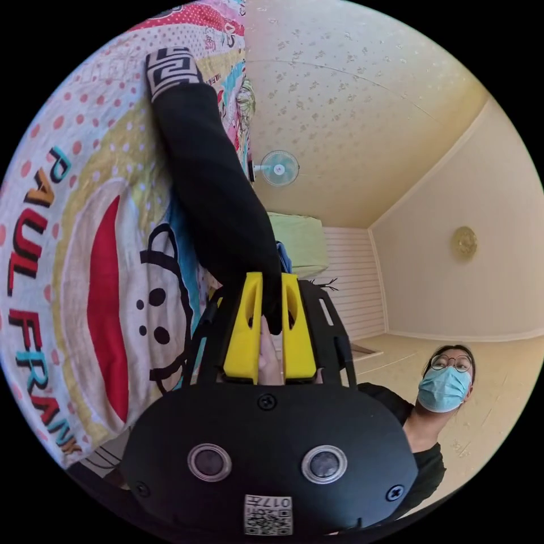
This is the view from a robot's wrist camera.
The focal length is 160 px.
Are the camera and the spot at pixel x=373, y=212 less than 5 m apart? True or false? True
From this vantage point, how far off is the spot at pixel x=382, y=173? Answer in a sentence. The image puts the spot at pixel x=382, y=173 at a depth of 1.45 m.
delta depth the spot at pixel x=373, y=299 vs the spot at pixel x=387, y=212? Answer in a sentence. From the camera, the spot at pixel x=373, y=299 is more distant than the spot at pixel x=387, y=212 by 0.52 m.
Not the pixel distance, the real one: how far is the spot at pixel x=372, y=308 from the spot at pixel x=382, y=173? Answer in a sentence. The actual distance between the spot at pixel x=372, y=308 and the spot at pixel x=382, y=173 is close to 2.35 m.
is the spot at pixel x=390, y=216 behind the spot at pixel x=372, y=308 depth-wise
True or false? False
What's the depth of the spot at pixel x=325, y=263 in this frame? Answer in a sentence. The image puts the spot at pixel x=325, y=263 at a depth of 2.46 m.
